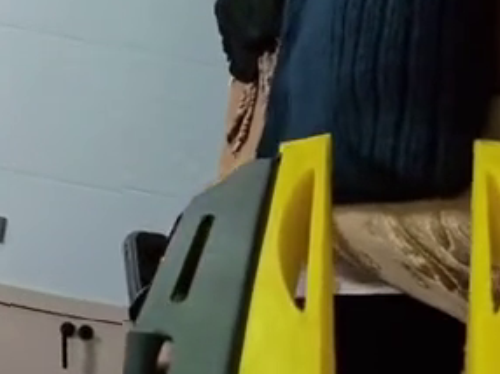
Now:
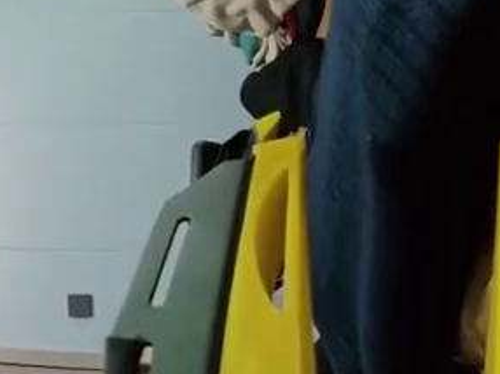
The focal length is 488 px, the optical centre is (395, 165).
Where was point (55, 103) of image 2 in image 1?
[12, 3]
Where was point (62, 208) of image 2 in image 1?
out of view
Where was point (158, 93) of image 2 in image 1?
[123, 12]
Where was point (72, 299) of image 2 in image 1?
out of view
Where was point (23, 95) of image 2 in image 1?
out of view
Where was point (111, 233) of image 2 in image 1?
[42, 153]
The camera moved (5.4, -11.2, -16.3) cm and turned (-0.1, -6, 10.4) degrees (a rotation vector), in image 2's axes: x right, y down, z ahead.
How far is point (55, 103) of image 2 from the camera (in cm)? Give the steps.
Same point in image 1: (12, 3)
Lens distortion: too large to triangulate
Depth ≈ 193.7 cm
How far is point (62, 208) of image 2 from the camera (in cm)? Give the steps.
Same point in image 1: out of view, so can't triangulate
Depth ≈ 187.8 cm
